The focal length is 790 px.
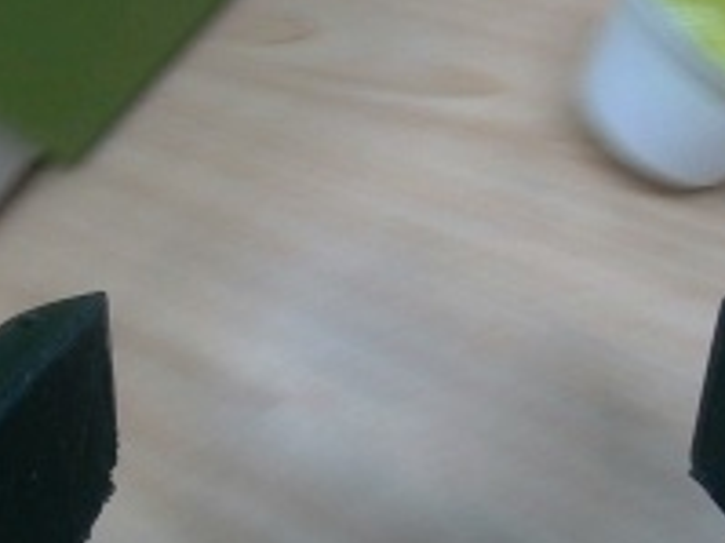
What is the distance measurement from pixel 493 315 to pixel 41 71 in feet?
0.344

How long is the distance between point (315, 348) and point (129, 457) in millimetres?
40

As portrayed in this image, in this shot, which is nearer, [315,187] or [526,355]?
[526,355]

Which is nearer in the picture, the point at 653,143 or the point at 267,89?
the point at 653,143

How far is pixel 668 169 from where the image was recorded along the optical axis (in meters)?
0.166

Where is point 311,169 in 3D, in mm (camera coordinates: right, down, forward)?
(-12, -23, 179)

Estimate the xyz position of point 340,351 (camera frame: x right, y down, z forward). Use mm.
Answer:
(-4, 15, 151)

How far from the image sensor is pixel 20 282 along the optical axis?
0.163 m

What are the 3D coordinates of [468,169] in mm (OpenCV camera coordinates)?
(23, -22, 177)

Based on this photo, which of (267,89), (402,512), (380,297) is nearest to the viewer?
(402,512)

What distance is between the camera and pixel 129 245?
0.167 metres

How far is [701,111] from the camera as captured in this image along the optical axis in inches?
5.99

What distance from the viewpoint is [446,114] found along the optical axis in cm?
18.7

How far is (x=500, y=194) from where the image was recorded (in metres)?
0.173

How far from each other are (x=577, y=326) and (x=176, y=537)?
0.273ft

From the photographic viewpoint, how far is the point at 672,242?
164 millimetres

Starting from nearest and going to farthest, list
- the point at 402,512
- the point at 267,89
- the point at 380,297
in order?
the point at 402,512 → the point at 380,297 → the point at 267,89

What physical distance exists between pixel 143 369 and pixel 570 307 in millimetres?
83

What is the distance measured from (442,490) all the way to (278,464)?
0.095 feet

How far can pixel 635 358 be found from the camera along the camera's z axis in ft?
0.488

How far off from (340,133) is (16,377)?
12.4cm

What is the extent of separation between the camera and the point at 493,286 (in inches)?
6.25

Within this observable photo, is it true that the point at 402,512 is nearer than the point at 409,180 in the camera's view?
Yes
